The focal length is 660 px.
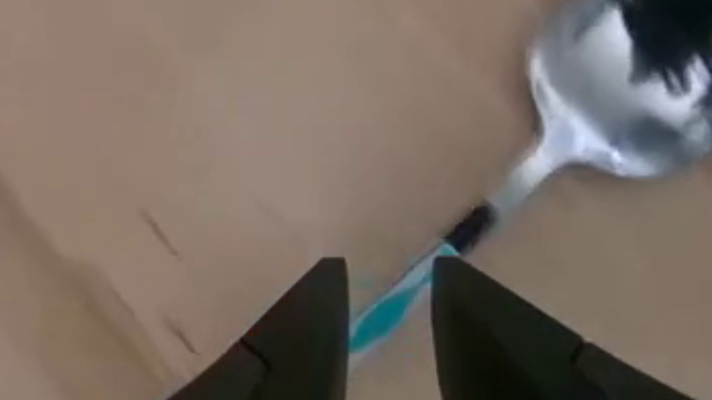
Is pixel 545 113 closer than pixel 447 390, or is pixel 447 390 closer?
pixel 447 390

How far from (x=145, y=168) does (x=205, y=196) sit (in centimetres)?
1.5

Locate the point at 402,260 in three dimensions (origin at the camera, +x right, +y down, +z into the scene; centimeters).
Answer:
(0.9, 1.2, 13.4)

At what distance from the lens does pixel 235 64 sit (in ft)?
0.45

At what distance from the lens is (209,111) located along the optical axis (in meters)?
0.14

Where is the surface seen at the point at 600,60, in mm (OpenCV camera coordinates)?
(43, -25, 116)

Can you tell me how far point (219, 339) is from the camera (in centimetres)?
14.0

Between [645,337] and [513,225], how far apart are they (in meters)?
0.03

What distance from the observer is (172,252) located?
0.462 ft

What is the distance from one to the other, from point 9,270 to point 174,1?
71 millimetres

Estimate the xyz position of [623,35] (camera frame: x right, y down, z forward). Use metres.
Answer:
(0.046, -0.029, 0.114)

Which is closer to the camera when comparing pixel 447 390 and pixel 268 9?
pixel 447 390

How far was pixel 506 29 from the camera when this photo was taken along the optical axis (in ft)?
0.42

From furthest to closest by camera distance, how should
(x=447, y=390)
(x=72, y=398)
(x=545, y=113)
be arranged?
(x=72, y=398) → (x=545, y=113) → (x=447, y=390)

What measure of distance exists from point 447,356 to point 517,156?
1.87 inches

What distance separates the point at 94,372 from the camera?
5.68 inches

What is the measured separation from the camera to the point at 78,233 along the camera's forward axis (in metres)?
0.14

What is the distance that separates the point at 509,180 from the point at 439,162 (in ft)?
0.05

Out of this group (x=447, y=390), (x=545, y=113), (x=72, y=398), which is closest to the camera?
(x=447, y=390)

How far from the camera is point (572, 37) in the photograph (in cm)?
11.9

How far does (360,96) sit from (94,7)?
6.3cm

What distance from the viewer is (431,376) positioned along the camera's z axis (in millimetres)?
133
